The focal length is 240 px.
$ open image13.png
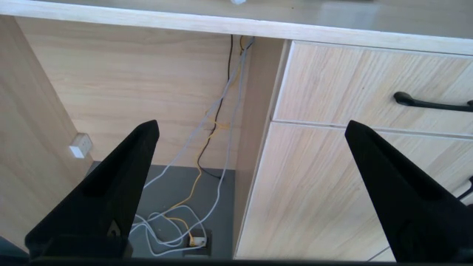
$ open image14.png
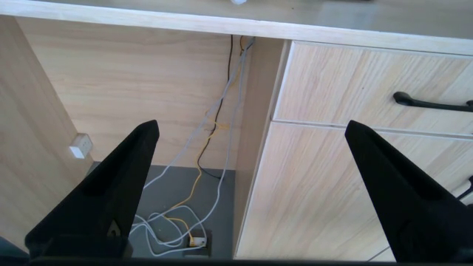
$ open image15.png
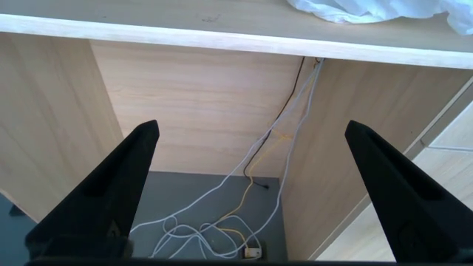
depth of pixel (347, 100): 648mm
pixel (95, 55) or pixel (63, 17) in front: pixel (63, 17)
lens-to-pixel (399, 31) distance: 239mm
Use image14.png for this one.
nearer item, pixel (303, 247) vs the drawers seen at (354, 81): the drawers seen at (354, 81)
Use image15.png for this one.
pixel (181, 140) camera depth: 1123mm
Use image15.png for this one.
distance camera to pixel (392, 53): 204mm
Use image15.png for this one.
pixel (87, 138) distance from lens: 802mm
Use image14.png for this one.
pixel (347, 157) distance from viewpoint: 380mm
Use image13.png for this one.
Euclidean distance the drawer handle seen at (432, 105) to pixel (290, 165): 199mm
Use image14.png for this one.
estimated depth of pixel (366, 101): 296mm
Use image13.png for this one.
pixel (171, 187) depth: 1233mm
